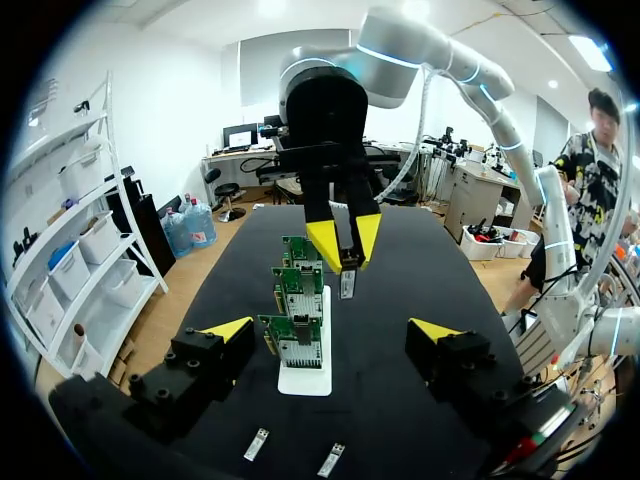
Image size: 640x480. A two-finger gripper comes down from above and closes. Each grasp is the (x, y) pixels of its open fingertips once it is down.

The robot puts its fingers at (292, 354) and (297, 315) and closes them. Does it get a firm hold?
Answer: Yes

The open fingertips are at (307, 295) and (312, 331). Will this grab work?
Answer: No

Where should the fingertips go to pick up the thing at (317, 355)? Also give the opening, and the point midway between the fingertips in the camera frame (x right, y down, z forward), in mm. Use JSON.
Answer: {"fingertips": [[258, 332], [327, 332]], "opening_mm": 77, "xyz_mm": [-41, 97, 214]}

